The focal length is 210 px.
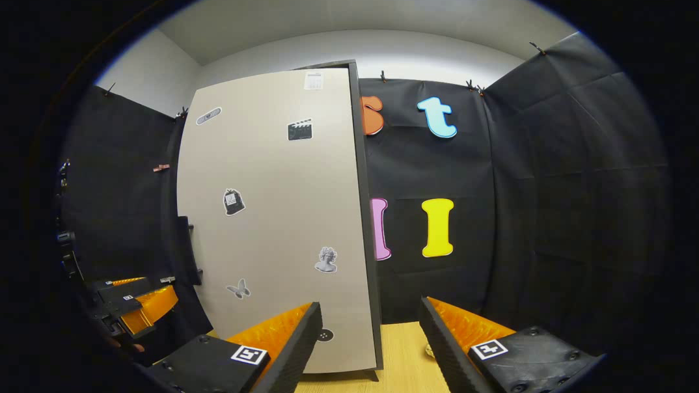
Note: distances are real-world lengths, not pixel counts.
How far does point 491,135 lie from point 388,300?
98.2 cm

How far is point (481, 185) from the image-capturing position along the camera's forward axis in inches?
30.94

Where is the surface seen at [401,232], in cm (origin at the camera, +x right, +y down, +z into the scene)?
(21.0, 16.4, 81.2)

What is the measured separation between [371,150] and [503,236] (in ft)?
2.311

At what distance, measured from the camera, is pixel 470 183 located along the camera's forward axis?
0.795m

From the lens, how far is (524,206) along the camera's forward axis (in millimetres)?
587

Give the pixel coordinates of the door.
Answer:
(271, 230)

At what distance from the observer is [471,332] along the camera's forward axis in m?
0.072

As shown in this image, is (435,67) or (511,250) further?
(435,67)

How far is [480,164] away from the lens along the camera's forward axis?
799 millimetres

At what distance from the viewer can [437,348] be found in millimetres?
78

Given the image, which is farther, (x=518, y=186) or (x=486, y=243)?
(x=486, y=243)

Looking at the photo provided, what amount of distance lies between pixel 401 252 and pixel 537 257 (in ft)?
1.814

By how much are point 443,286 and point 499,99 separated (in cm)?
100.1

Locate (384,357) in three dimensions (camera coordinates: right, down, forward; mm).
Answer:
(96, 555, 453)

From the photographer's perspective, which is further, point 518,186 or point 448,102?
point 448,102

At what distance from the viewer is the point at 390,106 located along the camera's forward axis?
32.86 inches

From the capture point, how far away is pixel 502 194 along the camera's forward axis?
0.729m

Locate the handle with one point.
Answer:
(183, 249)
